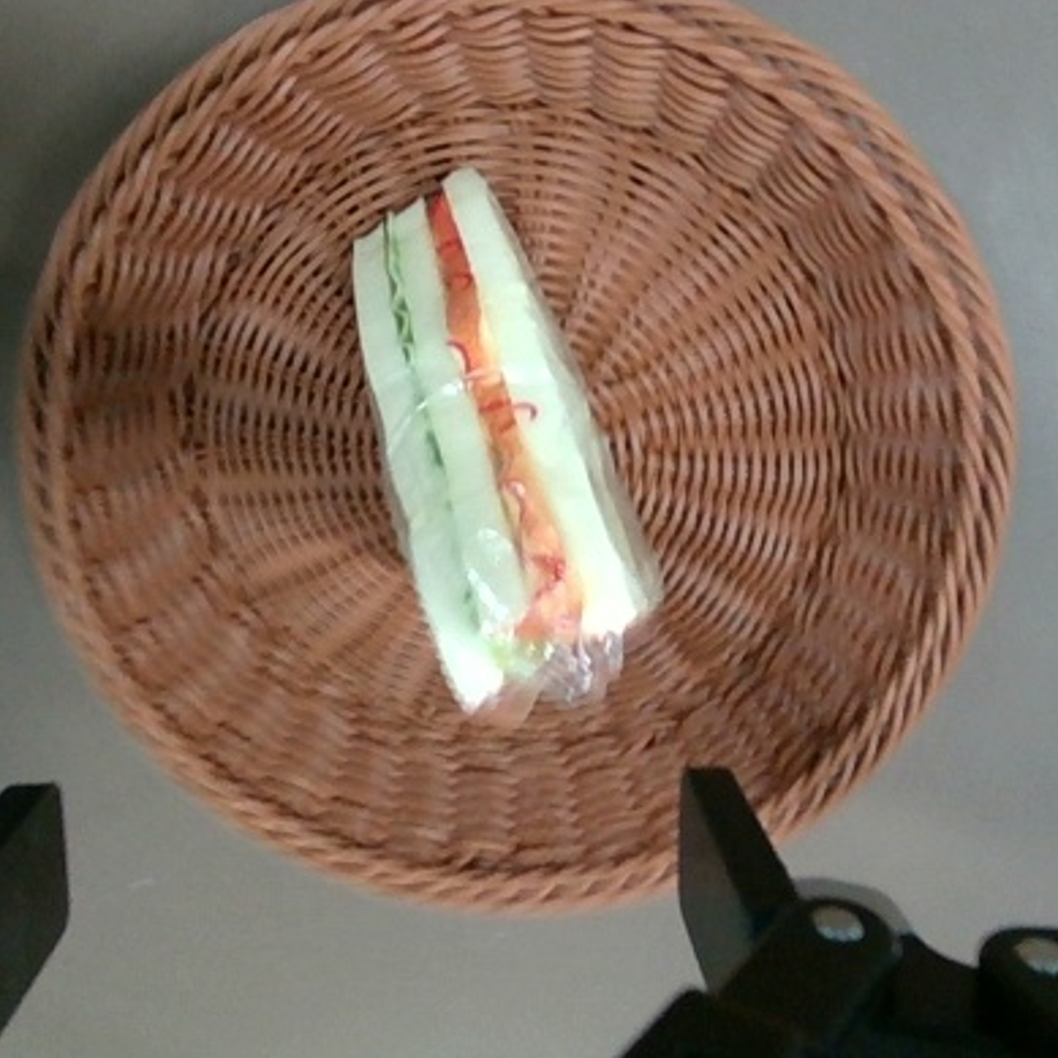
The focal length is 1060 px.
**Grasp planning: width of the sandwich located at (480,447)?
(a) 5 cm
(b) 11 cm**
a

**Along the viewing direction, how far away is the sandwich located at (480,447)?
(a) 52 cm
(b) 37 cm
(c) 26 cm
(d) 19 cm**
c

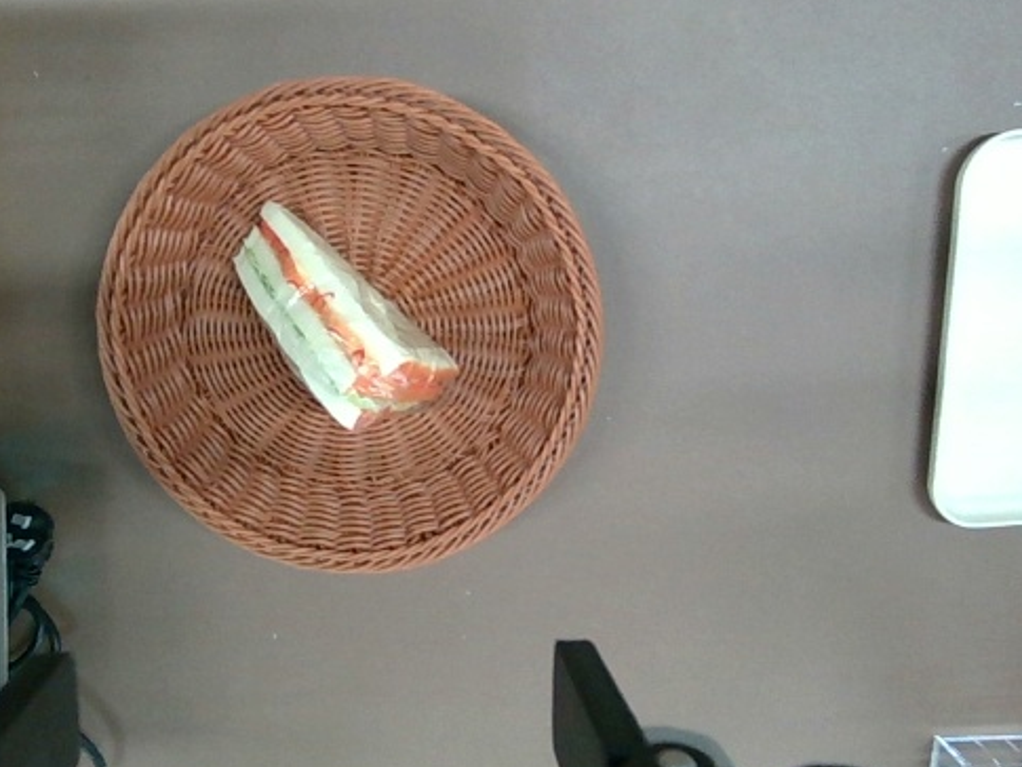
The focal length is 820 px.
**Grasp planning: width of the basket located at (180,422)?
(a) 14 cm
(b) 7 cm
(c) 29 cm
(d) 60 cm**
c

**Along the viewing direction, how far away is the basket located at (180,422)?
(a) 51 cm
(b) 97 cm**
a

